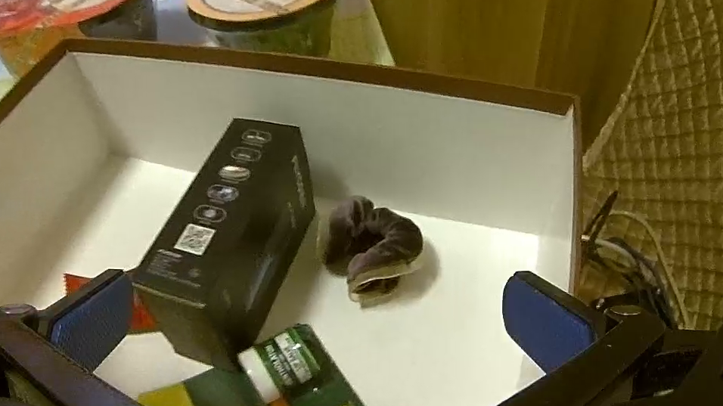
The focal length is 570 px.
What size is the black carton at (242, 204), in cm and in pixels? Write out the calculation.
Real span ≈ 14.1 cm
Opposite edges: (175, 349), (280, 124)
Span in pixels = √((280 − 175)² + (349 − 124)²) = 248 px
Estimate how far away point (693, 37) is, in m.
0.563
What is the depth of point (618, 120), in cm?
73.4
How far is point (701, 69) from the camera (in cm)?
55.7
